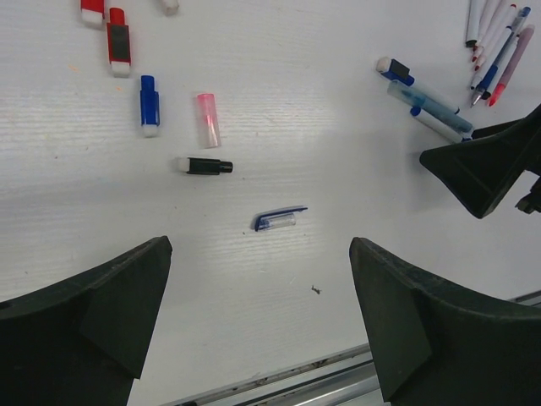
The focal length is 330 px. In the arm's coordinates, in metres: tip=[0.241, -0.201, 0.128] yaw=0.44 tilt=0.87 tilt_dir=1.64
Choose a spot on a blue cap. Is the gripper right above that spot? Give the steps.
Blue cap: at (149, 96)
Where the gripper would land: (205, 215)
Gap right in the image ≈ -0.040 m
Gap up in the image ≈ 0.084 m
Image right, in the arm's axes = (cos(yaw), sin(yaw)) = (cos(0.44), sin(0.44)) = (0.905, 0.426)
Image up, in the arm's axes = (-sin(yaw), cos(yaw)) = (-0.426, 0.905)
Move = gap right * image right + gap up * image up = -0.040 * (0.905, 0.426) + 0.084 * (-0.426, 0.905) = (-0.072, 0.059) m
Goal = tip + move = (0.241, -0.201) + (-0.072, 0.059) = (0.169, -0.142) m
Distance to move = sqrt((-0.072)^2 + 0.059^2) = 0.093 m
Lined up (within 0.02 m)? 0.093 >= 0.02, so no
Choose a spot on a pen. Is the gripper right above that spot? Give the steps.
Pen: at (527, 34)
Where the gripper would land: (205, 215)
Gap right in the image ≈ 0.368 m
Gap up in the image ≈ 0.190 m
Image right, in the arm's axes = (cos(yaw), sin(yaw)) = (cos(0.44), sin(0.44)) = (0.905, 0.426)
Image up, in the arm's axes = (-sin(yaw), cos(yaw)) = (-0.426, 0.905)
Move = gap right * image right + gap up * image up = 0.368 * (0.905, 0.426) + 0.190 * (-0.426, 0.905) = (0.252, 0.329) m
Goal = tip + move = (0.241, -0.201) + (0.252, 0.329) = (0.493, 0.128) m
Distance to move = sqrt(0.252^2 + 0.329^2) = 0.414 m
Lined up (within 0.02 m)? 0.414 >= 0.02, so no
